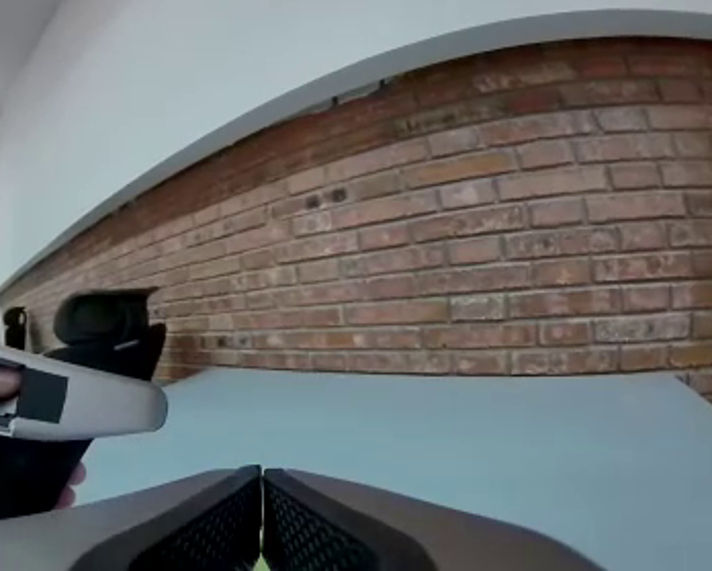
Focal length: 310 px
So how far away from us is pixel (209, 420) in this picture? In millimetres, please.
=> 515
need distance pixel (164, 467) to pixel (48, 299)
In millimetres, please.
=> 2106
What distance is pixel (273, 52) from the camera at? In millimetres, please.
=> 610
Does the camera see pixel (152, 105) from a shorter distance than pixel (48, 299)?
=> yep
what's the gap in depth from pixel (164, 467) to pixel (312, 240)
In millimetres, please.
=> 416
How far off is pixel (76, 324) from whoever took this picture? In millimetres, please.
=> 535
